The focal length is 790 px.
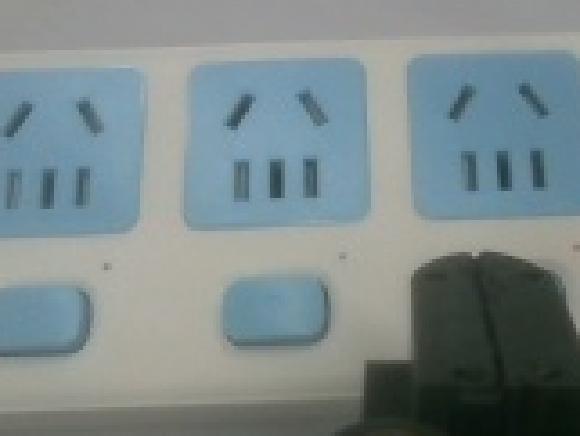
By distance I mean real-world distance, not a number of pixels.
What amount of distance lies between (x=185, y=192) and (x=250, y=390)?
3.8 centimetres

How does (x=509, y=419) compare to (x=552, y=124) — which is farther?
(x=552, y=124)

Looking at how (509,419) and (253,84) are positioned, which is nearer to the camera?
(509,419)

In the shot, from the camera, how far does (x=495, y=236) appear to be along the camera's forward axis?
0.448 feet

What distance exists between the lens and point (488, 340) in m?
0.09

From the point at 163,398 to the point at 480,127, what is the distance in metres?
0.07

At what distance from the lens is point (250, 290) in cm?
13.7

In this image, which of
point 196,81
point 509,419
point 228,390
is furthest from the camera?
point 196,81

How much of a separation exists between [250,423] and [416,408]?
0.09 meters

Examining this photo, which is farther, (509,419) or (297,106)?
(297,106)

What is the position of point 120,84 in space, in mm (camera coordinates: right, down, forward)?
(-31, -25, 156)

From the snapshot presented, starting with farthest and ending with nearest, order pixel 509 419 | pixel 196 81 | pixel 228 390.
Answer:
pixel 196 81, pixel 228 390, pixel 509 419

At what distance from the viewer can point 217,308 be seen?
13.9 cm

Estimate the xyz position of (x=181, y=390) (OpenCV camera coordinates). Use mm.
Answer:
(-18, 29, 135)

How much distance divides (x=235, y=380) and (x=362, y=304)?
0.03 metres

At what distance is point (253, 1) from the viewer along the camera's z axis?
0.637ft

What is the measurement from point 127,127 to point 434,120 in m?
0.06

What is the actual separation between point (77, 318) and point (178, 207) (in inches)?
1.02

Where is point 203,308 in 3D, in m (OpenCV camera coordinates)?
(-0.015, 0.016, 0.139)

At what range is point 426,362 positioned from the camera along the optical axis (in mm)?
83

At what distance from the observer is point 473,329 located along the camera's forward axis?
0.09 m

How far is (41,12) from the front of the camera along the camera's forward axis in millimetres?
200

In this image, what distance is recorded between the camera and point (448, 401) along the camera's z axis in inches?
3.05
